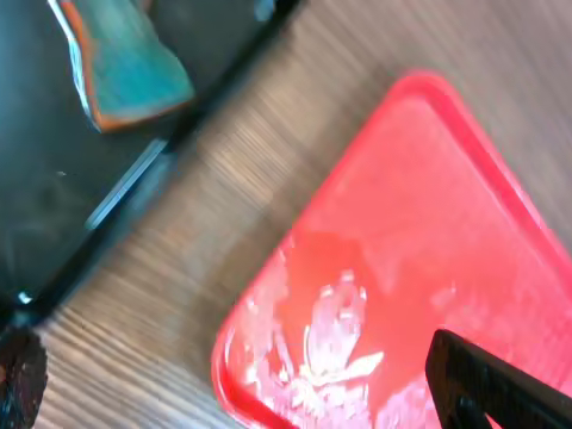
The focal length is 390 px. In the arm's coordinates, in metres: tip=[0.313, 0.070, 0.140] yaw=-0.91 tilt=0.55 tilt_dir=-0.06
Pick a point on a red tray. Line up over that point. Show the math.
Red tray: at (421, 250)
Where the gripper would land: (139, 257)
Error right in the image ~ 0.232 m
Error up in the image ~ -0.007 m
Image right, in the arm's axes = (cos(yaw), sin(yaw)) = (cos(-0.91), sin(-0.91)) = (0.614, -0.790)
Image up, in the arm's axes = (-sin(yaw), cos(yaw)) = (0.790, 0.614)
Move = error right * image right + error up * image up = 0.232 * (0.614, -0.790) + (-0.007) * (0.790, 0.614) = (0.137, -0.188) m
Target = tip + move = (0.313, 0.070) + (0.137, -0.188) = (0.450, -0.118) m
Length of the move = sqrt(0.137**2 + (-0.188)**2) = 0.233 m
Lined up already (within 0.02 m)? 0.233 >= 0.02, so no
